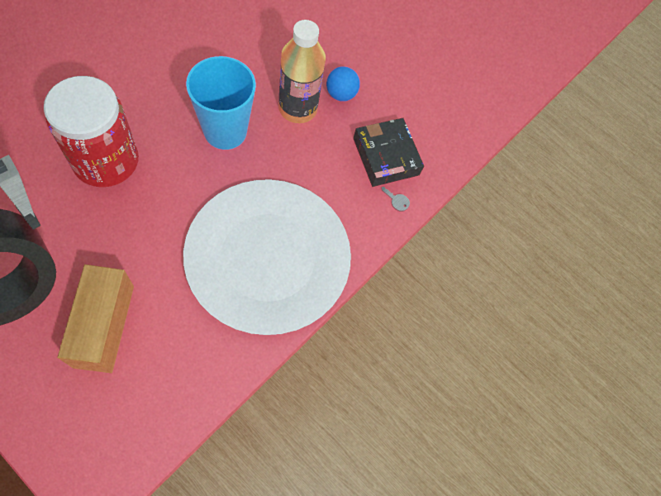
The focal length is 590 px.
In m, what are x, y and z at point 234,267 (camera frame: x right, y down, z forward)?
(-0.119, 0.024, 0.738)

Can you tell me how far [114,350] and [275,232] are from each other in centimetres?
23.8

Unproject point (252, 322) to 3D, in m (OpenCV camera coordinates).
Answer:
(-0.093, 0.089, 0.705)

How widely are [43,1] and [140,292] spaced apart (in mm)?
474

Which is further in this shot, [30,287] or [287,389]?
[287,389]

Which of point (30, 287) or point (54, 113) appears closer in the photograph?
point (30, 287)

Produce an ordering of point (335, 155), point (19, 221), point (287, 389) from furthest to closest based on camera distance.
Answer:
point (287, 389)
point (335, 155)
point (19, 221)

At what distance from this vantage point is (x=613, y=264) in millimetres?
1708

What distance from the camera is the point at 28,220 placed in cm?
55.5

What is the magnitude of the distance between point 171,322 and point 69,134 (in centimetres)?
24.1

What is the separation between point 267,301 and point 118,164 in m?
0.25

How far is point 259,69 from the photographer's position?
2.821 feet

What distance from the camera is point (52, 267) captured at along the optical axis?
1.919ft

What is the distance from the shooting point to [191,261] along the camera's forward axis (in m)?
0.72

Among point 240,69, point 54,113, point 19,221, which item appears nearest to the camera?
point 19,221

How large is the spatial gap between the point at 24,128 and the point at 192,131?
8.54 inches

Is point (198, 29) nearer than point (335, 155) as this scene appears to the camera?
No

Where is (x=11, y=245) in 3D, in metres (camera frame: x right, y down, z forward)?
(-0.292, -0.003, 0.543)

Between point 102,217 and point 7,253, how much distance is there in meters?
0.12

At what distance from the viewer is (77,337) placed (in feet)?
2.06

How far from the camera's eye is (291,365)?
149.2cm

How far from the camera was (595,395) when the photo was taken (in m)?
1.55

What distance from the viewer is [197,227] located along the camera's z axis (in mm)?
742
